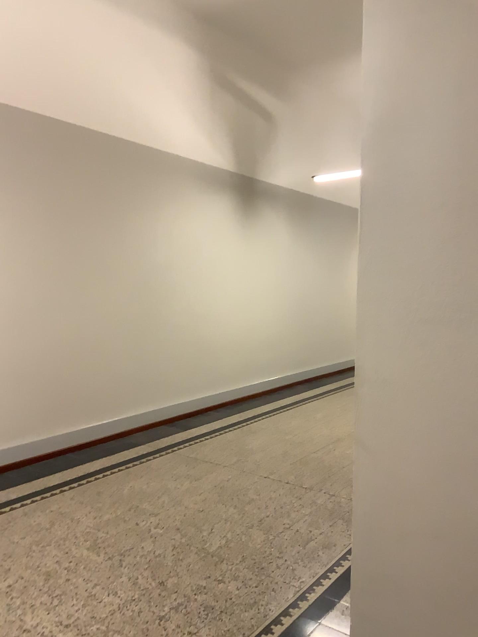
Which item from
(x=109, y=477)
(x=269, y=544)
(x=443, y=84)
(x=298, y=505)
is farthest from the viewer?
(x=109, y=477)

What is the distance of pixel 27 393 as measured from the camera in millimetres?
4523

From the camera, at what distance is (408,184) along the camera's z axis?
1441 millimetres

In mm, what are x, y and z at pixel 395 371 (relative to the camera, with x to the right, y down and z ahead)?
(441, 165, 1483)

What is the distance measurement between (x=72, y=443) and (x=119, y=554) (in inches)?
81.7

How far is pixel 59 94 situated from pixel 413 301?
14.2 feet

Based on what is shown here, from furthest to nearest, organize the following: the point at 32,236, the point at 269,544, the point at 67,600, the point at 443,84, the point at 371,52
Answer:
1. the point at 32,236
2. the point at 269,544
3. the point at 67,600
4. the point at 371,52
5. the point at 443,84

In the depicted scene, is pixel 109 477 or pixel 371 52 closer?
pixel 371 52

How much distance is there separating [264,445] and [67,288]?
7.64 feet

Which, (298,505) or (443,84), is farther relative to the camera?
(298,505)

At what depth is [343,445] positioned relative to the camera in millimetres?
4984

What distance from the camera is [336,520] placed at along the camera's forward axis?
3.47 m

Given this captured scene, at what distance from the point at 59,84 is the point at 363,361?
431 cm

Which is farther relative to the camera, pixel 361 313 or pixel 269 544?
pixel 269 544

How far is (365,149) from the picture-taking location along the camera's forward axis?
1.53 meters

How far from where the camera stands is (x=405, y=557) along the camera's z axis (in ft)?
4.86

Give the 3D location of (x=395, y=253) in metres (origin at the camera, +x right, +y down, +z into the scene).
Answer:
(0.44, -0.16, 1.47)

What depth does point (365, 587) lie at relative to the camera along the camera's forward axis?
1563mm

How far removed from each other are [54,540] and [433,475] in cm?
253

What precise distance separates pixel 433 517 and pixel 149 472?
3176mm

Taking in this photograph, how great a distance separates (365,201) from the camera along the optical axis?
154 cm

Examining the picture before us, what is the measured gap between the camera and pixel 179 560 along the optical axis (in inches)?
116

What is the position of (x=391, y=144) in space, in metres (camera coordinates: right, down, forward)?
(0.42, -0.46, 1.46)
